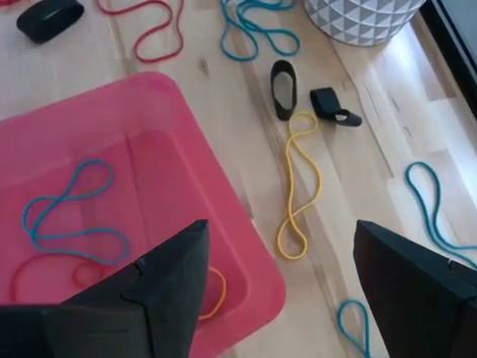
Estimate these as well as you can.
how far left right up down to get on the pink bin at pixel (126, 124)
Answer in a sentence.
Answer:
That's 0.121 m left and 0.002 m up.
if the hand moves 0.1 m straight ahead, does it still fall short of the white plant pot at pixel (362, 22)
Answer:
yes
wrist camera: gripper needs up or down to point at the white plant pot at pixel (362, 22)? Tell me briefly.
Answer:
Up in the wrist-cam view.
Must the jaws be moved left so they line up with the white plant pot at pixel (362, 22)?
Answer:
no
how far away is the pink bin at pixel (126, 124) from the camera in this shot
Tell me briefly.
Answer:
Looks like 0.280 m.
